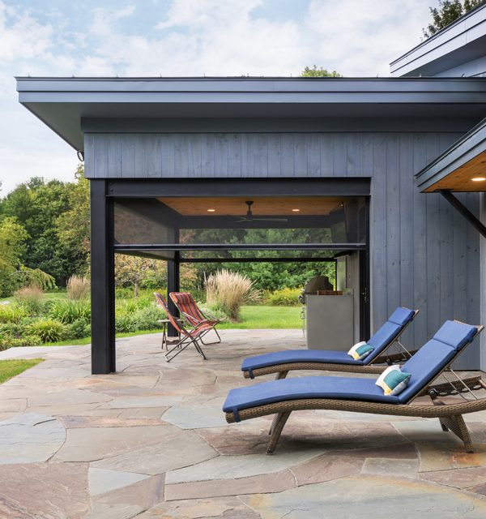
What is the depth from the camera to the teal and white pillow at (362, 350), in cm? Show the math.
Opposite edges: (352, 358), (367, 343)
True size parallel to the image plane ≈ 21.0 cm
Apparent size = √((367 − 352)² + (358 − 343)²) = 21 px
Focal length ≈ 560 px
Distance = focal length × true size / apparent size = 560 × 21.0 / 21 = 560.0 cm
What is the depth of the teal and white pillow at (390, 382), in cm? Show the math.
Opposite edges: (384, 395), (407, 372)
True size parallel to the image plane ≈ 22.5 cm
Apparent size = √((407 − 384)² + (395 − 372)²) = 33 px
Distance = focal length × true size / apparent size = 560 × 22.5 / 33 = 381.8 cm
